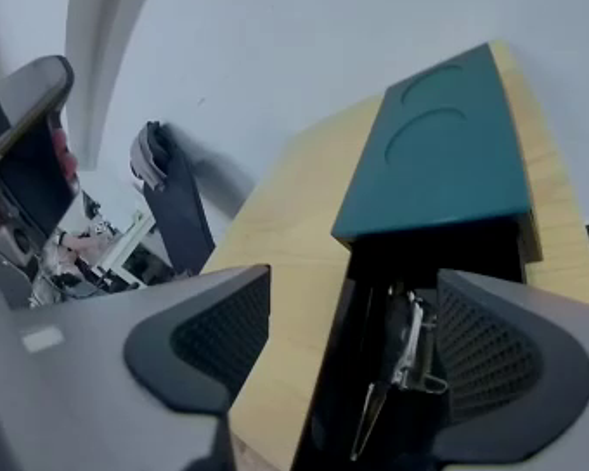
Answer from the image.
Query: How far off is the wooden table near (288, 215) from whoever took this picture in cm? Say it as you would aloud. Answer "N/A" if you can't see it.
Result: Forty-six centimetres
